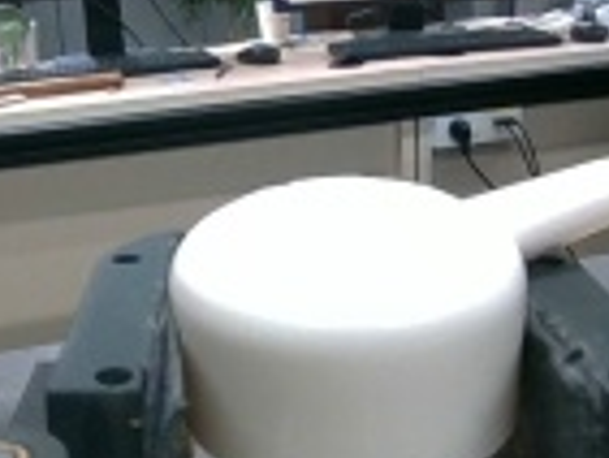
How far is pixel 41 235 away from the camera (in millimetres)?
1570

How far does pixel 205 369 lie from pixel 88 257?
1.563m

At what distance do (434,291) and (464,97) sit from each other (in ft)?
3.684

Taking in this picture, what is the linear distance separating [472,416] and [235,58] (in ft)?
5.743

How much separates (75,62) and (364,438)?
6.099 ft

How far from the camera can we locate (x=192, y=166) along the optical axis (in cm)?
160.9

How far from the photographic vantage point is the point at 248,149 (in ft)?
5.334

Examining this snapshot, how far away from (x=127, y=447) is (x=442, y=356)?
0.089ft

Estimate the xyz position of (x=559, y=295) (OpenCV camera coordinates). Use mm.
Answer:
(25, 7, 94)

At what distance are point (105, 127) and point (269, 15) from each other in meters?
0.938

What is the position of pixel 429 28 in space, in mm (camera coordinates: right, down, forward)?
(256, -415, 1964)

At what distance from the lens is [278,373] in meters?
0.079

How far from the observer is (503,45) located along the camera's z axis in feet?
5.756

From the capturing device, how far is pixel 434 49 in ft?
5.630

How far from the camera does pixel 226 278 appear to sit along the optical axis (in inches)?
3.34

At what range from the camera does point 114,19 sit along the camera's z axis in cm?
190.2

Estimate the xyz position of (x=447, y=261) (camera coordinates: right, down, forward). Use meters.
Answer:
(0.013, 0.003, 0.086)

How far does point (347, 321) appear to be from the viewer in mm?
78
